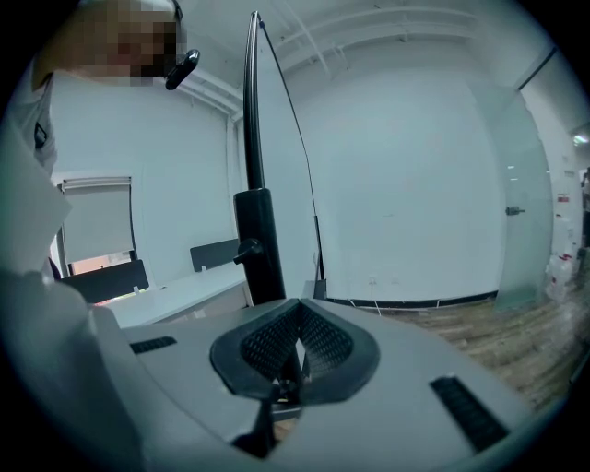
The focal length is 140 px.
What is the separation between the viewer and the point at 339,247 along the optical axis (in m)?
1.541

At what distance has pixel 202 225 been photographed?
4.397 feet

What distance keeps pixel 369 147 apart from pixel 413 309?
1854 mm

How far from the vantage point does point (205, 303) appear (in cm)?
72.3

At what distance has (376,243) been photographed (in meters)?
1.355

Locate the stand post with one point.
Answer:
[261,243]

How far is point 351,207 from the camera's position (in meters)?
1.413

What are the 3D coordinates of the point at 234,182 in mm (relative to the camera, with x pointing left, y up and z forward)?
(829, 658, 1681)

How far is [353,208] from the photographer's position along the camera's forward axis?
140.5 centimetres

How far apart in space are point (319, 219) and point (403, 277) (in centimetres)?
115.4

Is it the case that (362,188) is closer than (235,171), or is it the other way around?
(362,188)

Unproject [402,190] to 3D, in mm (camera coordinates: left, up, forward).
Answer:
(-1035, 421, 1153)

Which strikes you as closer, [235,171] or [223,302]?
[223,302]

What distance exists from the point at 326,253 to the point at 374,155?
3.928ft

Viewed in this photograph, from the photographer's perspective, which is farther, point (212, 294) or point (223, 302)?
point (223, 302)

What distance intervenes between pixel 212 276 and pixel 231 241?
0.519 m

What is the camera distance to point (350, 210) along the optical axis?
4.666ft

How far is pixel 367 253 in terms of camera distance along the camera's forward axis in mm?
1411
